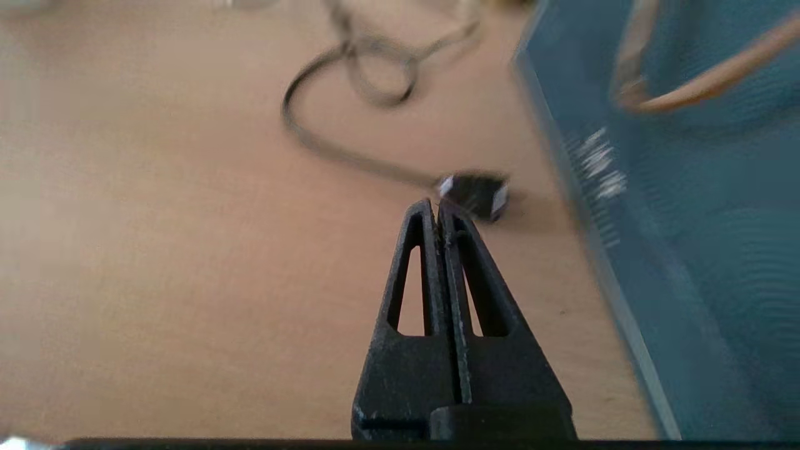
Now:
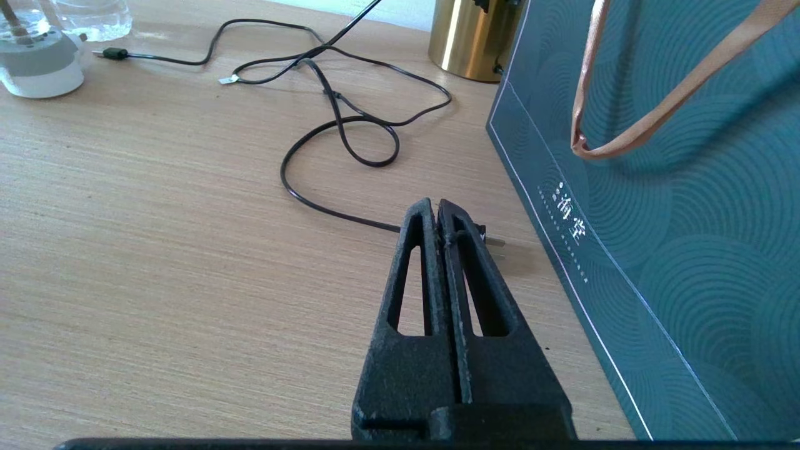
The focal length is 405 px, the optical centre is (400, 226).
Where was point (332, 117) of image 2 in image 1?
[340, 47]
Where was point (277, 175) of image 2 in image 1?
[279, 110]
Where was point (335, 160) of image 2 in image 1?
[343, 95]
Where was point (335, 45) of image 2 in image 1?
out of view
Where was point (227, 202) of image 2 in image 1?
[226, 138]
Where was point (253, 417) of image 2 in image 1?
[253, 373]
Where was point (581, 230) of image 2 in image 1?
[620, 185]
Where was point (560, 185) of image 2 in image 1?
[600, 131]
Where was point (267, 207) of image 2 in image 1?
[270, 145]
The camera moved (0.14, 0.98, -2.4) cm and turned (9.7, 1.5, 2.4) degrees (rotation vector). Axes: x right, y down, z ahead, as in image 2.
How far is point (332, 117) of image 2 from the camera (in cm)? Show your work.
Match in image 1: (340, 47)
Lens distortion: small
Corrected for the turn = (340, 47) rotated by (-9.7, -1.5, -2.4) degrees = (327, 126)
Parallax in y = 126 − 117 = 9 px, too small to triangulate
Depth by eye ≈ 39.8 cm
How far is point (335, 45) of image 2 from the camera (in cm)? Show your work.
Match in image 1: out of view, so can't triangulate
Depth by eye ≈ 50.8 cm
